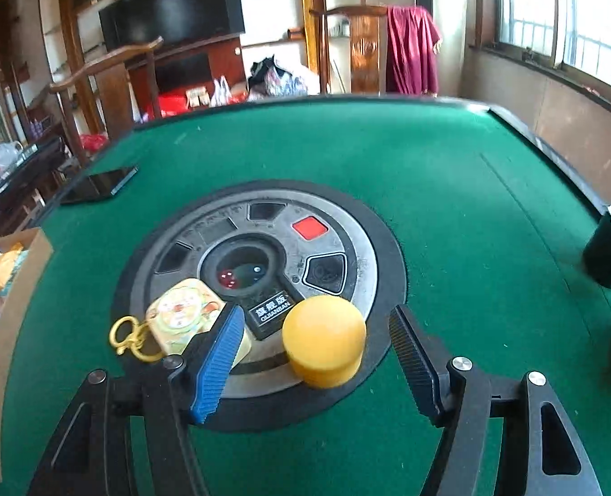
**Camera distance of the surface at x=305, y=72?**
About 1.532 meters from the camera.

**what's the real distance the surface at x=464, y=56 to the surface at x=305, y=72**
Somewhere around 1.076 meters.

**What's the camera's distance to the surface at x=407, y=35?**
Maybe 0.760 meters.

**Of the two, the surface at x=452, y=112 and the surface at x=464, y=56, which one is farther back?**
The surface at x=464, y=56.

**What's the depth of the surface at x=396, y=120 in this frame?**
Roughly 0.383 meters from the viewpoint.

